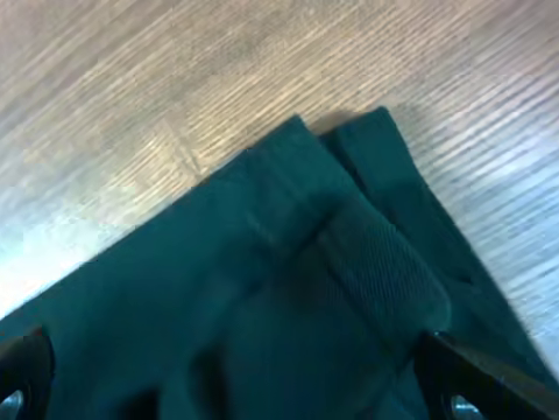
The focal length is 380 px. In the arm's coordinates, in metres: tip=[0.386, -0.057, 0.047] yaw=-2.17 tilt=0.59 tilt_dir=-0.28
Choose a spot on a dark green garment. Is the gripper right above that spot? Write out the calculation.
Dark green garment: at (253, 310)
Going straight down, the gripper lands at: (271, 317)
Gap right in the image ~ -0.008 m
Gap up in the image ~ 0.002 m
Image right, in the arm's axes = (cos(yaw), sin(yaw)) = (cos(-2.17), sin(-2.17)) = (-0.564, -0.826)
Image up, in the arm's axes = (-sin(yaw), cos(yaw)) = (0.826, -0.564)
Move = gap right * image right + gap up * image up = -0.008 * (-0.564, -0.826) + 0.002 * (0.826, -0.564) = (0.006, 0.005) m
Goal = tip + move = (0.386, -0.057) + (0.006, 0.005) = (0.392, -0.052) m
Length of the move = sqrt(0.006**2 + 0.005**2) = 0.008 m
Lined up (within 0.02 m)? 0.008 < 0.02, so yes
